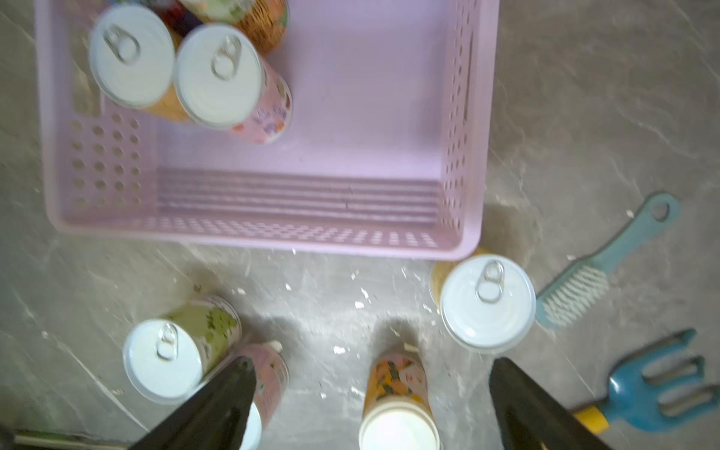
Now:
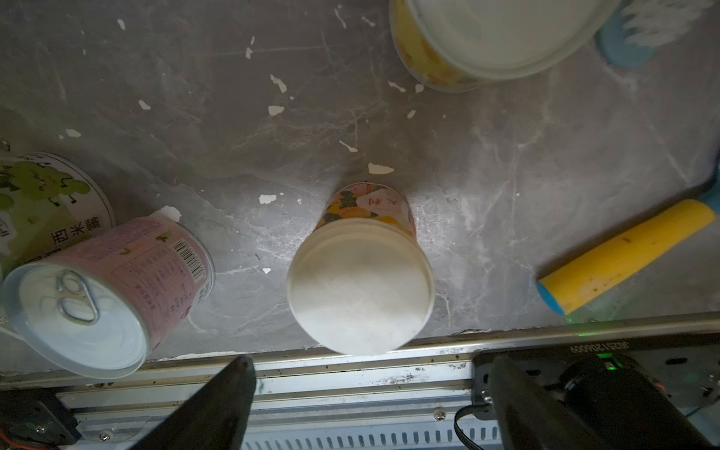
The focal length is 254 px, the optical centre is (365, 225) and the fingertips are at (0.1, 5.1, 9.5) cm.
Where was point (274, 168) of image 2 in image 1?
[349, 334]
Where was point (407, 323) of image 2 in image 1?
out of view
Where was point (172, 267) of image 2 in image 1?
[275, 388]
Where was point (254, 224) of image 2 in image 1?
[326, 363]
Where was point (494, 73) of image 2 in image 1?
[479, 348]
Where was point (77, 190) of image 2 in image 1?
[232, 325]
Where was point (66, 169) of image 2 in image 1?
[229, 310]
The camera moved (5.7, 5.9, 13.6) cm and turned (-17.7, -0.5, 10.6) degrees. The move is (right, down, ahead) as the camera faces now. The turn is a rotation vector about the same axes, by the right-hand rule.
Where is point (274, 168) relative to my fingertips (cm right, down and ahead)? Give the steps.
Same point in image 1: (349, 334)
Lens distortion: small
With the camera's turn undone = (349, 334) rotated by (17.7, 0.5, -10.6) degrees = (364, 251)
Parallax in x = 364 - 274 = 90 px
Pixels from centre = 364 - 365 = -1 px
Depth = (focal length * move right - pixels from centre * move ahead) / parallax = (254 * 5.7 - (-1) * 13.6) / 90 = (1447.8 - (-13.6)) / 90 = 1461.4 / 90 = 16.2 cm
Right of the camera: about -5.9 cm
Down from the camera: about -3.4 cm
From the fingertips = (right, down, depth) - fingertips = (-5.9, -3.4, 16.2) - (0.1, 5.1, 9.5) = (-6.0, -8.5, 6.7) cm
Is that point where the fingertips would close? no
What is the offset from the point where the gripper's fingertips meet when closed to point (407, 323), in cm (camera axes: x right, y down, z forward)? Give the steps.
Same point in image 1: out of view, so can't triangulate
Depth: about 11.6 cm
Right of the camera: about 1.9 cm
Down from the camera: about 4.2 cm
From the fingertips = (right, down, depth) - fingertips = (1.9, 4.2, 11.6) - (0.1, 5.1, 9.5) = (1.8, -0.9, 2.1) cm
Is that point where the fingertips would close? no
